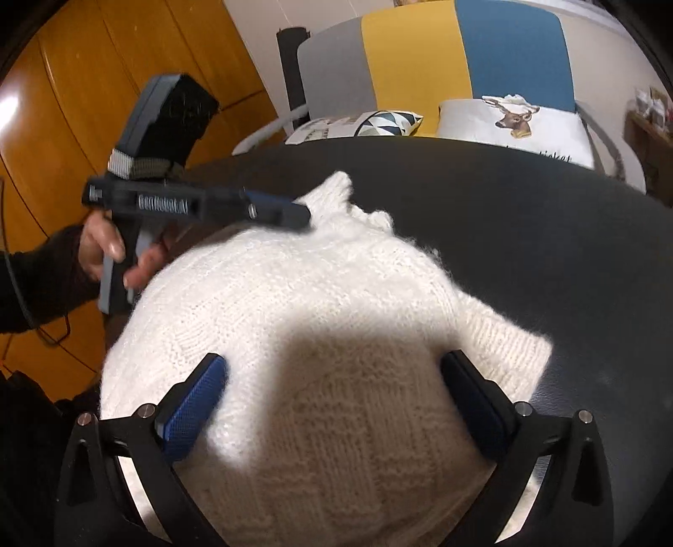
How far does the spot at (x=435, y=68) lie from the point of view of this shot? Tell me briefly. Depth: 59.6 cm.
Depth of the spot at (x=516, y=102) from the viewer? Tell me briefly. Maybe 44.7 cm.
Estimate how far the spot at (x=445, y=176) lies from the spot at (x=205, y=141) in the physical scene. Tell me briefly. roughly 146.3 cm
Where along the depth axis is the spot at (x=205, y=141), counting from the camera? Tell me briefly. I'd say 120.0 cm.
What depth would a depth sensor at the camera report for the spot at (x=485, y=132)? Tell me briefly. Close to 48.5 cm.
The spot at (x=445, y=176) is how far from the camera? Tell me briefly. About 23.0 cm from the camera.
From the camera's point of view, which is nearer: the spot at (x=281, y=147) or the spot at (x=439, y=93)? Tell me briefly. It's the spot at (x=281, y=147).
